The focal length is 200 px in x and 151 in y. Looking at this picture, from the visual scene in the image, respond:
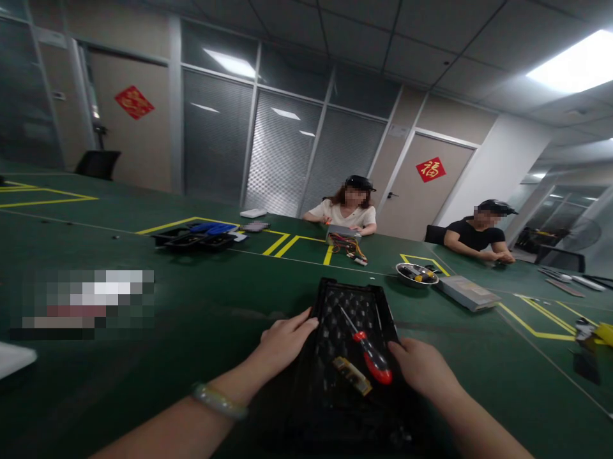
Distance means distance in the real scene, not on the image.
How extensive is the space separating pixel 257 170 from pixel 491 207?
3910 mm

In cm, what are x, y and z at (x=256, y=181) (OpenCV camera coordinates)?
(-89.6, -123.8, 432.6)

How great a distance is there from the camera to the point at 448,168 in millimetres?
2621

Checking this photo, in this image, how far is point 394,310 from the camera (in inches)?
19.54

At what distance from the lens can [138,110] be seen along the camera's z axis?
3944 mm

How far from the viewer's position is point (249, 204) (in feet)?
13.67

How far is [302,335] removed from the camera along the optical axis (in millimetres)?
324

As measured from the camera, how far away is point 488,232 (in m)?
1.26

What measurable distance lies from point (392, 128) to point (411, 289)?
299.7 centimetres

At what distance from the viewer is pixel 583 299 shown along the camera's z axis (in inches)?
26.21

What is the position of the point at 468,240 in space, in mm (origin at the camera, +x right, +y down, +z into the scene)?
(1392, 127, 1417)

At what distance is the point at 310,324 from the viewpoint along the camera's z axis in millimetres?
357

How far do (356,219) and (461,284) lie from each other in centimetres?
89.1

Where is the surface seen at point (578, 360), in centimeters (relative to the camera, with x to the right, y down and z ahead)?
(69.4, 45.9, 33.2)

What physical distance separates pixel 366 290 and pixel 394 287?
15.6 cm

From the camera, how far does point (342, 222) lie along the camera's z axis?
1455 mm
